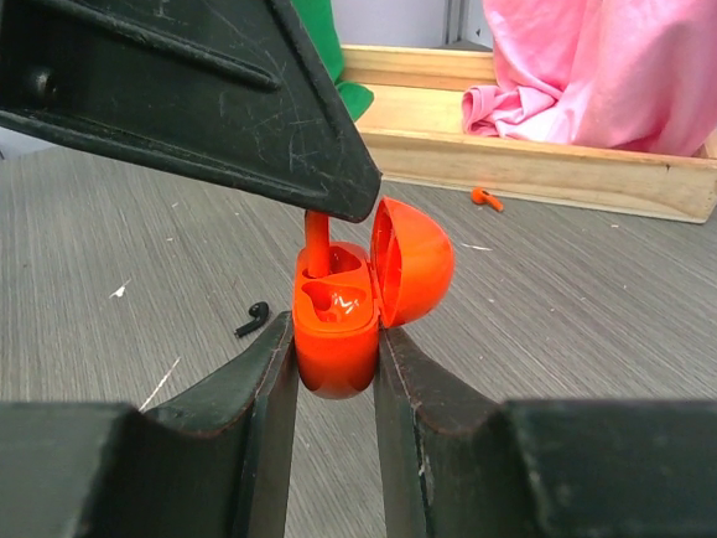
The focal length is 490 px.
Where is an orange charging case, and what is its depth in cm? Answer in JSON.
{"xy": [391, 286], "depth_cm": 11.2}
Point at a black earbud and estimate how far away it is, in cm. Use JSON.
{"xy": [259, 311], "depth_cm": 35.1}
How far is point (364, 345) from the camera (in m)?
0.111
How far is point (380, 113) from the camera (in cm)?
59.4
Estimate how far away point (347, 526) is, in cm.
24.6
